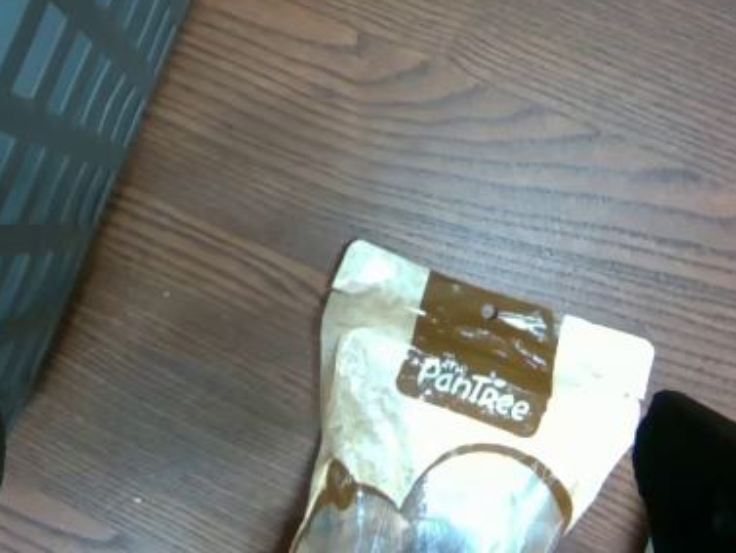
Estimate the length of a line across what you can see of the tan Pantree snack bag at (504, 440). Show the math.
Actual size ≈ 14.3 cm
Endpoints: (322, 395), (612, 467)
Size in pixels = sqrt((612 - 322)^2 + (467 - 395)^2) = 299 px
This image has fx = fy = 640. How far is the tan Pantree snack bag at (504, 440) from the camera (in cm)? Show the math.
Depth = focal length * actual size / size in pixels = 640 * 14.3 / 299 = 30.6 cm
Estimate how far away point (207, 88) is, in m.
0.33
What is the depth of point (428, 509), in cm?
29.4
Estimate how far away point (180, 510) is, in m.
0.32
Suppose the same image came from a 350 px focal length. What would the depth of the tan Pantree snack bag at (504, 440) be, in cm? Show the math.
Depth = focal length * actual size / size in pixels = 350 * 14.3 / 299 = 16.7 cm
